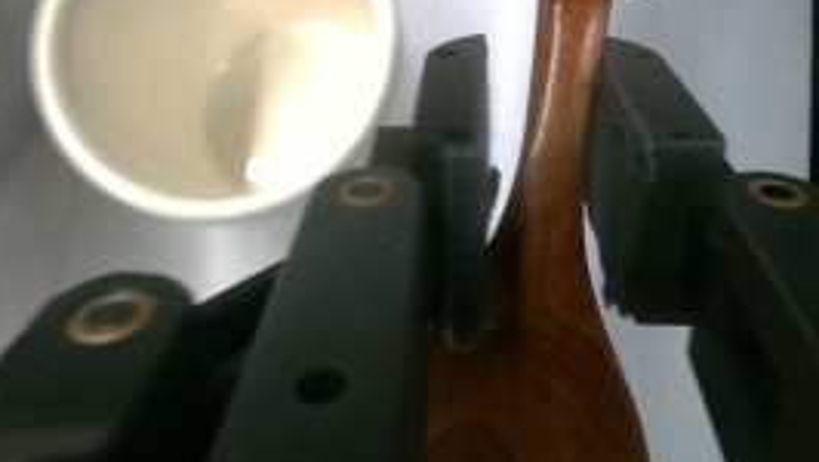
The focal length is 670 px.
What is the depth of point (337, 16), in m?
0.176
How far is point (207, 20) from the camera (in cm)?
16.0
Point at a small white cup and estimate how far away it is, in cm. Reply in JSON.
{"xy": [213, 29], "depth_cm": 16.4}
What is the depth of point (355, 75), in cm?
18.3
